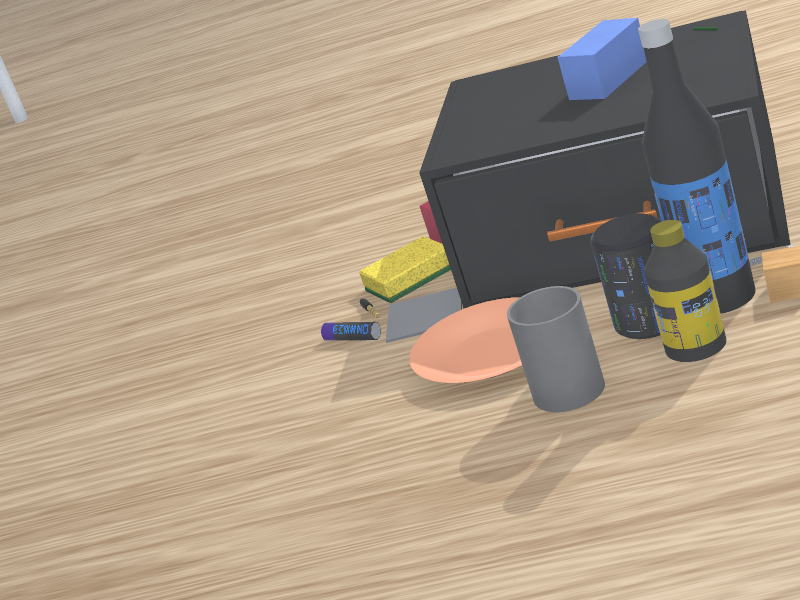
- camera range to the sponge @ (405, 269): 1.76 meters.
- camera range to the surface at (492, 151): 1.60 meters.
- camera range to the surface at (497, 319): 1.62 meters.
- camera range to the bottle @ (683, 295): 1.41 meters.
